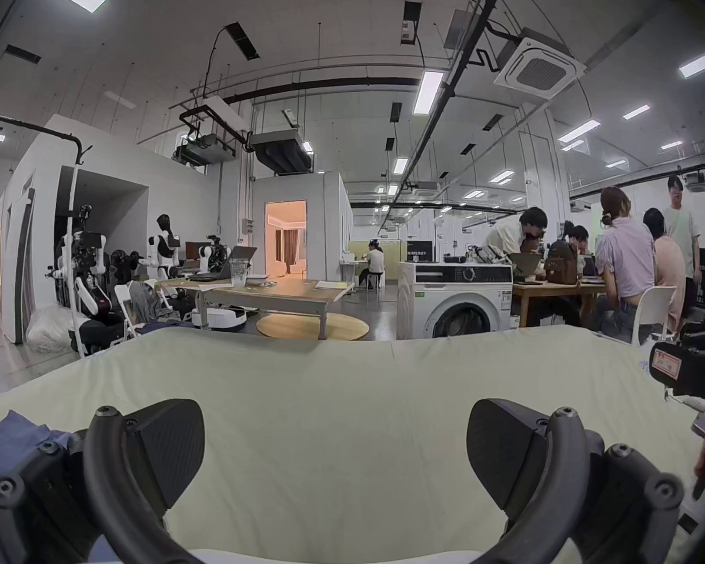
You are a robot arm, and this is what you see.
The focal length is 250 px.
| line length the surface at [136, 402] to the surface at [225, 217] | 6.0 metres. |
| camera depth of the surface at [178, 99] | 3.9 metres. |
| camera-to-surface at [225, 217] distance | 5.4 metres. |
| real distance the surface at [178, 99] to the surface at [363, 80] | 4.6 metres. |
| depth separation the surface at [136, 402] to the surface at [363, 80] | 2.7 metres. |
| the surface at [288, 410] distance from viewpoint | 0.4 metres. |
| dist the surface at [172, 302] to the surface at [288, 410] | 3.2 metres. |
